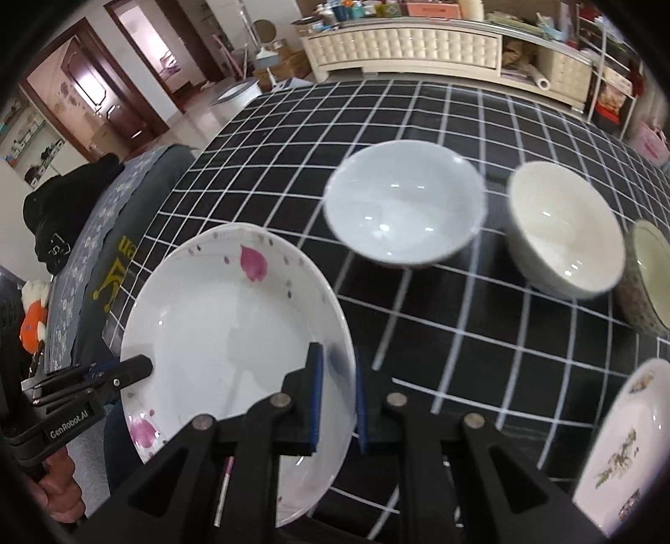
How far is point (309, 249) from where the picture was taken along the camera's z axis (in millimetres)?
228

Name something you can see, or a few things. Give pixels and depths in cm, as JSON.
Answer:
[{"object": "bowls", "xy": [404, 203], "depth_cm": 20.1}]

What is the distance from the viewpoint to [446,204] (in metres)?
0.182

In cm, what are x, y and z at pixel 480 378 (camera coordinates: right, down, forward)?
(10.0, 6.6, 14.9)

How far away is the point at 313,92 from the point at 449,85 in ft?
0.803

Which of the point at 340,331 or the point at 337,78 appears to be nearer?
the point at 340,331

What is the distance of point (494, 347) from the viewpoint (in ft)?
0.506

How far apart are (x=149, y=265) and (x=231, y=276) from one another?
0.796 feet

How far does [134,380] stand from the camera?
5.28 inches

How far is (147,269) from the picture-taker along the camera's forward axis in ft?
0.973

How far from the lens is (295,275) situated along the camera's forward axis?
13.5 centimetres

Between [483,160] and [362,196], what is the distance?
154 mm

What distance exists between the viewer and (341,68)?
1.183 m

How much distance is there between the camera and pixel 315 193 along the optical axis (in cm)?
25.6

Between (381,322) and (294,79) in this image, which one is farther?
(294,79)

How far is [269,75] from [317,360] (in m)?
1.814

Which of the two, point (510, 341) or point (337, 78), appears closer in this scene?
point (510, 341)

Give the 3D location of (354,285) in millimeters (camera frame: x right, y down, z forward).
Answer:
(14, 1, 203)
